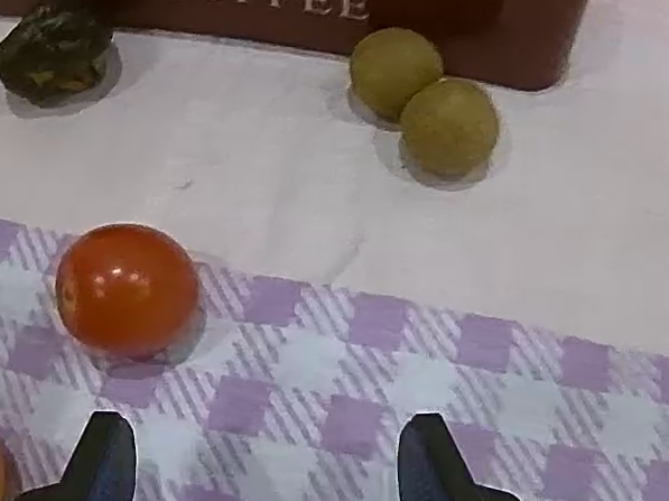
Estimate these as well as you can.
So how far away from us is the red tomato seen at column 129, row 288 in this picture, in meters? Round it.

0.14 meters

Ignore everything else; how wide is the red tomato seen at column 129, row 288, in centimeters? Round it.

3 centimeters

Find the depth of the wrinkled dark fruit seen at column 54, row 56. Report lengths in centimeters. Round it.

18 centimeters

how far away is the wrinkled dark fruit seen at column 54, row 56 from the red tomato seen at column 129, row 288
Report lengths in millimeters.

79 millimeters

